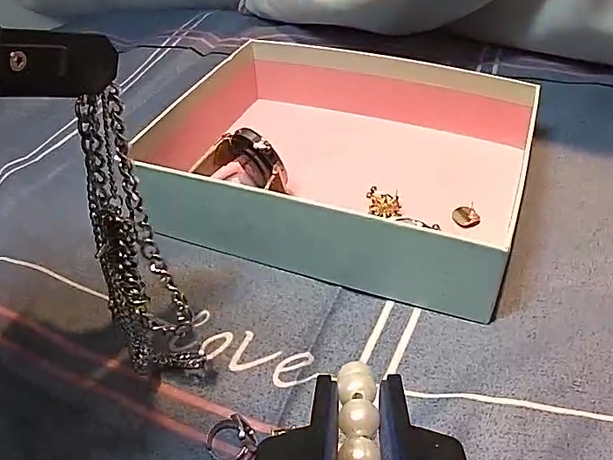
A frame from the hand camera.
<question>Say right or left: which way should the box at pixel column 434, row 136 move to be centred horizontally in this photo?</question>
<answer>left</answer>
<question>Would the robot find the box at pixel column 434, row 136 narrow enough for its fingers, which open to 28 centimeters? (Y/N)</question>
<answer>Y</answer>
